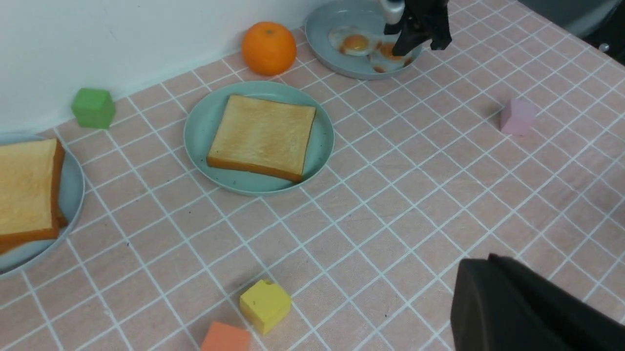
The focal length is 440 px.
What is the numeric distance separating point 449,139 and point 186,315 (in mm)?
427

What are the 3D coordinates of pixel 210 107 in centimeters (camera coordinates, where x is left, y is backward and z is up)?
(14.5, -60.4, 10.1)

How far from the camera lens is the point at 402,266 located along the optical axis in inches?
19.78

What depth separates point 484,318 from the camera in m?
0.090

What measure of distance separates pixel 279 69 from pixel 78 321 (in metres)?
0.414

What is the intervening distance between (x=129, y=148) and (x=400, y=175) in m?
0.353

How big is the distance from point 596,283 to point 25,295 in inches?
24.27

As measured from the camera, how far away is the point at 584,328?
8.2 centimetres

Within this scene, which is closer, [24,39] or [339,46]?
[24,39]

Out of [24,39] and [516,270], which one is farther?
[24,39]

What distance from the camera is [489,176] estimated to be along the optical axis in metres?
0.604

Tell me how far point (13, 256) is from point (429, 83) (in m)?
0.607

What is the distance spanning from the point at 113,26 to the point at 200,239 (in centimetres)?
28.1

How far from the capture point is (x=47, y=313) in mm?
428

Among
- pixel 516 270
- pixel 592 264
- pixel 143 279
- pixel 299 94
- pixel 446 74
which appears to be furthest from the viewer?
pixel 446 74

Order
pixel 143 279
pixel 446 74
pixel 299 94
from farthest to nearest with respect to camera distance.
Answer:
pixel 446 74
pixel 299 94
pixel 143 279

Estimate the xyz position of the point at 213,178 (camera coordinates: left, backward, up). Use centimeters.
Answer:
(12.7, -54.5, 0.3)

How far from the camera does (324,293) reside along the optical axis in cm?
47.2

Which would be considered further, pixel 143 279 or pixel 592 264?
pixel 592 264

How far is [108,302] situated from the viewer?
441mm

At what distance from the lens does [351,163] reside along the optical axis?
1.948 ft

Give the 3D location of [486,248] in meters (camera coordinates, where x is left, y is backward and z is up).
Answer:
(-0.203, -0.529, -0.081)

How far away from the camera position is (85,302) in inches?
17.30
